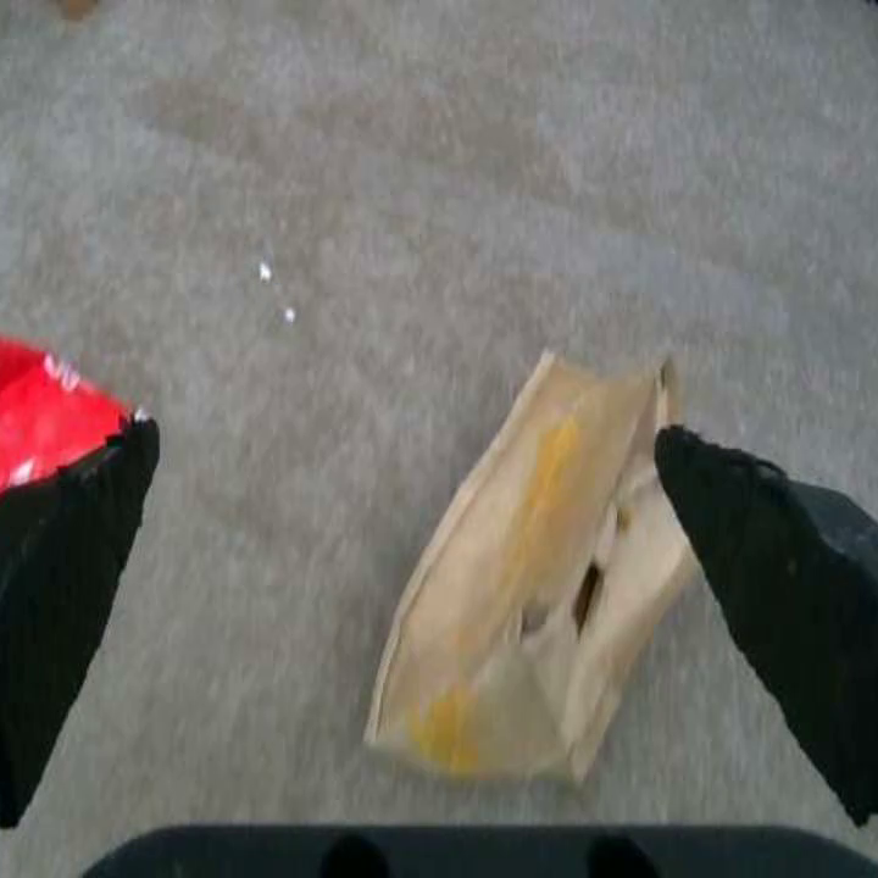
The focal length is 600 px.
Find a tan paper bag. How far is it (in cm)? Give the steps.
Location: (557, 559)
Edges: (446, 513), (654, 626)
Size in pixels = sqrt((654 - 446)**2 + (626 - 513)**2) = 237 px
True size ~ 9.9 cm
Distance from the camera = focal length * true size / size in pixels = 600 * 9.9 / 237 = 25.1 cm
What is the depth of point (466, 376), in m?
0.351
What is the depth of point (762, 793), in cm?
25.3
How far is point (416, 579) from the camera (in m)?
0.257
